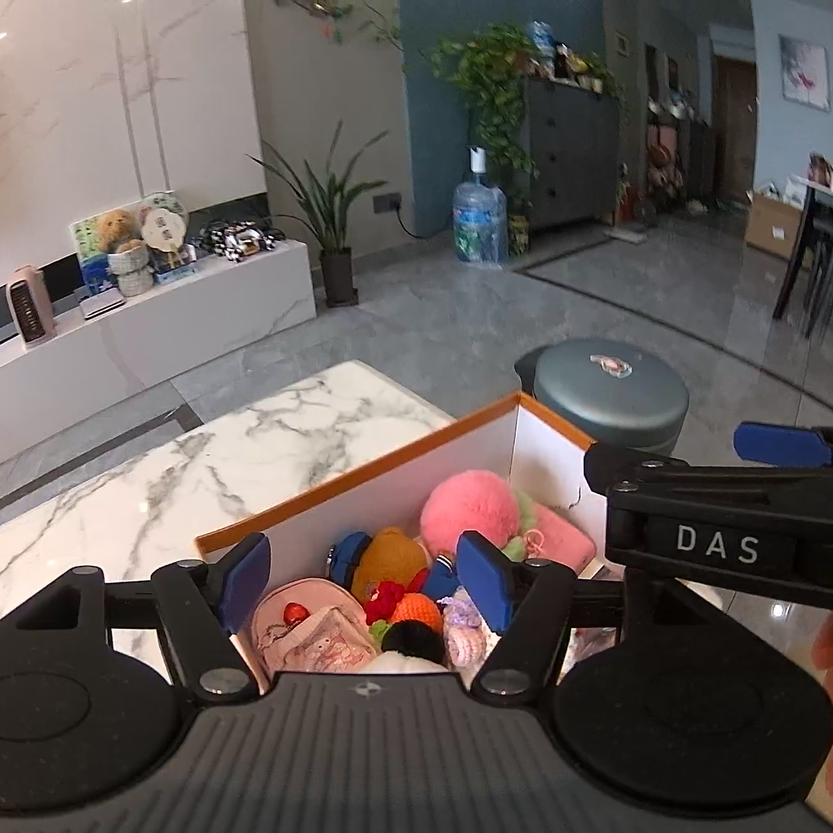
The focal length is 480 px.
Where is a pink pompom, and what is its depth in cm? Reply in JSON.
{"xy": [479, 502], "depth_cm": 34.2}
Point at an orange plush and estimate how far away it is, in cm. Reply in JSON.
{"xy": [415, 605], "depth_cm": 28.5}
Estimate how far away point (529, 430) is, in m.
0.409
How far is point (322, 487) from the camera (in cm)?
33.1
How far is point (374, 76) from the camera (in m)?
1.699
